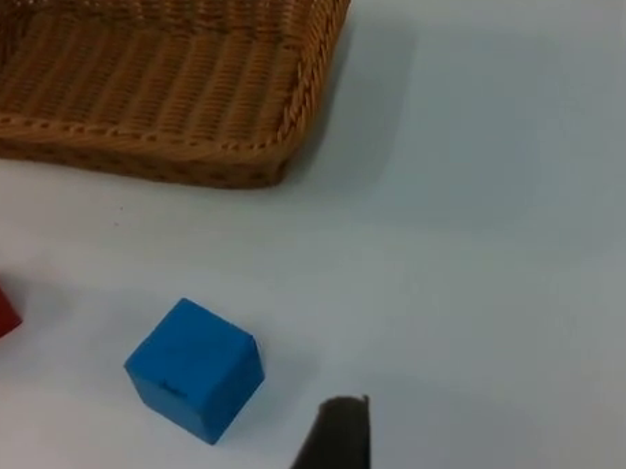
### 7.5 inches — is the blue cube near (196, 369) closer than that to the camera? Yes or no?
no

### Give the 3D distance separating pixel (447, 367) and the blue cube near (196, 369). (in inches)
about 5.7 inches

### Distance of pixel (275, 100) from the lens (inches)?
about 23.6 inches

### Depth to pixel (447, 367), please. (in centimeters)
about 47.9 centimeters

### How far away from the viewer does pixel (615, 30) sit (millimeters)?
about 641 millimeters

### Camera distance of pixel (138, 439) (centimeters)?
about 46.8 centimeters

